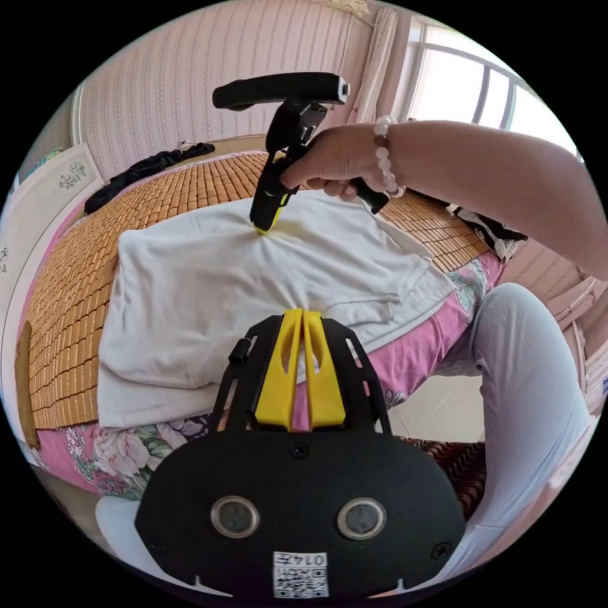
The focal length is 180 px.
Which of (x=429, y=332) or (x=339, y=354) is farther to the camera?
(x=429, y=332)

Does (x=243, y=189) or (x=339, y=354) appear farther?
(x=243, y=189)

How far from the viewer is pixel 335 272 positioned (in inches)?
9.10

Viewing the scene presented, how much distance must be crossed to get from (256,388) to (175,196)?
57.0cm

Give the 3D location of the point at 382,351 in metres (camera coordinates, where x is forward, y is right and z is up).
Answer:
(0.189, 0.087, -0.047)

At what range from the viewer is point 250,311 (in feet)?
0.626

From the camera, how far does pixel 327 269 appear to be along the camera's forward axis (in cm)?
23.3

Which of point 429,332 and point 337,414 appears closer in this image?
point 337,414

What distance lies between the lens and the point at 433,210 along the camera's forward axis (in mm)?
479

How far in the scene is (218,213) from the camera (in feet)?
0.945

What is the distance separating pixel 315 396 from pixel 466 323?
0.370 m

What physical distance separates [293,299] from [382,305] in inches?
4.30

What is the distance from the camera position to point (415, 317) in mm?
209

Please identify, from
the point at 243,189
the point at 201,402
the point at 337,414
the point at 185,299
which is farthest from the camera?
the point at 243,189

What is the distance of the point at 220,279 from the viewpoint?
20.8 cm

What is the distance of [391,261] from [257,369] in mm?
262

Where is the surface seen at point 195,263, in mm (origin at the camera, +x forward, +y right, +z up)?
(218, -157, 66)

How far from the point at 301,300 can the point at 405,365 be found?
147mm

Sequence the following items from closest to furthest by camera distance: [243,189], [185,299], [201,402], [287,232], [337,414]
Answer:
[337,414], [201,402], [185,299], [287,232], [243,189]

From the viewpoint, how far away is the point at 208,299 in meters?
0.194

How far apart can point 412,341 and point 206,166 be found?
0.887 meters

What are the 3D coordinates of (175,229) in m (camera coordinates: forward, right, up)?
(0.248, -0.235, 0.144)

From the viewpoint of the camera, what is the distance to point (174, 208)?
0.320 metres
